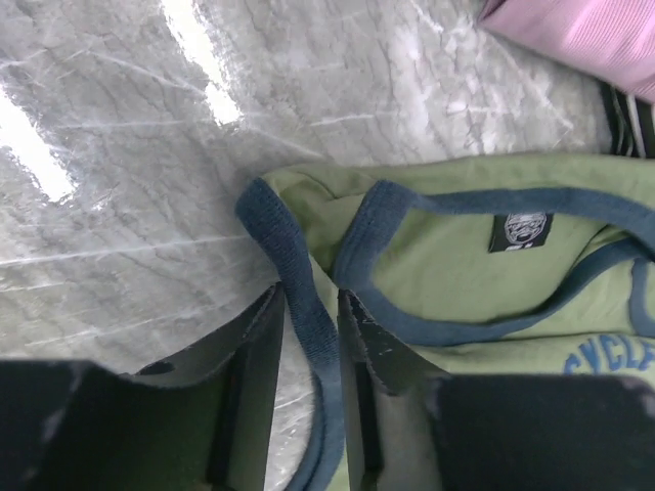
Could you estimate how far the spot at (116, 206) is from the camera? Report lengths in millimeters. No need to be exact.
162 mm
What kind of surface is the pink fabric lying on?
A shiny grey marble-patterned surface
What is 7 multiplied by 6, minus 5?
The result is 37.
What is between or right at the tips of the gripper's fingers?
Navy-edged green fabric
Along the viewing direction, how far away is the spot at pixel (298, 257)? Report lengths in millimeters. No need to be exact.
166 mm
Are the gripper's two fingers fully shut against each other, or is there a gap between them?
There is a gap; slightly open
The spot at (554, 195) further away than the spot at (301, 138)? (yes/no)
yes
